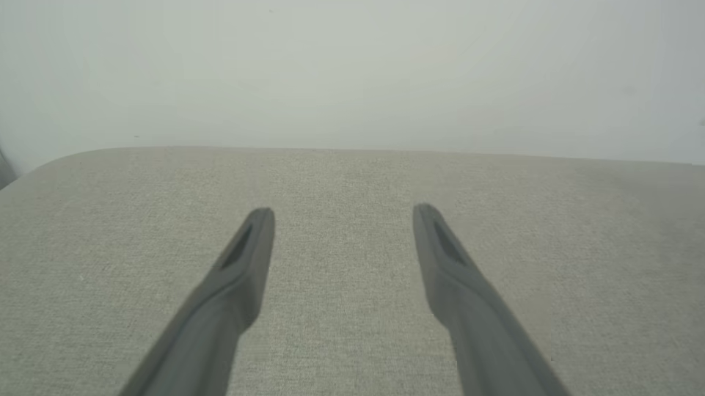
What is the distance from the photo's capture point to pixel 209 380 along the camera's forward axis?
0.214ft

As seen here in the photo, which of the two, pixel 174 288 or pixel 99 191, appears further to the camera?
pixel 99 191

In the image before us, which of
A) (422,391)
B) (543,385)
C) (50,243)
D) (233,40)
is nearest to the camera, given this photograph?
(543,385)

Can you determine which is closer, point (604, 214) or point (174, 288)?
point (174, 288)

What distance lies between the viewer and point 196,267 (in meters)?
0.290

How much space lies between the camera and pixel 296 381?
217 mm

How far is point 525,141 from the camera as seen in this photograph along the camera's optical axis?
0.698m

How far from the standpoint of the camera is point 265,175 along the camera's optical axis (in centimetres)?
42.5

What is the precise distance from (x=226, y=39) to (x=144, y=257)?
0.430 metres

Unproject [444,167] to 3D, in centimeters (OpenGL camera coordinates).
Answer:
(11.7, 3.9, -45.6)

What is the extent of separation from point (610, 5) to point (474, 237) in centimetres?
53.1

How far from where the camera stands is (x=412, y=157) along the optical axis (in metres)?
0.489

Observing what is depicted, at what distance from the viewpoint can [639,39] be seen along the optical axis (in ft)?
1.948

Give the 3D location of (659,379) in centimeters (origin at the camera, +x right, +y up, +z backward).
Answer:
(20.1, -11.9, -22.3)

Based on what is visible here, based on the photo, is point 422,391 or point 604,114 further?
point 604,114

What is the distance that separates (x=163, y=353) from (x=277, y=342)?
0.187m

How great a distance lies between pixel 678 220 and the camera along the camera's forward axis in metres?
0.369

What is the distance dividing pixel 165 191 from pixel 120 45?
377 mm

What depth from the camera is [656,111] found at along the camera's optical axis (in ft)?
2.184

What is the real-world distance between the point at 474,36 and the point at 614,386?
0.542 m

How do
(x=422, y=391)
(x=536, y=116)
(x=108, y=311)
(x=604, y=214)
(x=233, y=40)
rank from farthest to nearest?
1. (x=536, y=116)
2. (x=233, y=40)
3. (x=604, y=214)
4. (x=108, y=311)
5. (x=422, y=391)

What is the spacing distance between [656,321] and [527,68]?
493 mm

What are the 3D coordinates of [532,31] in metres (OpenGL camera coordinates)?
(0.302, 0.282, -0.586)
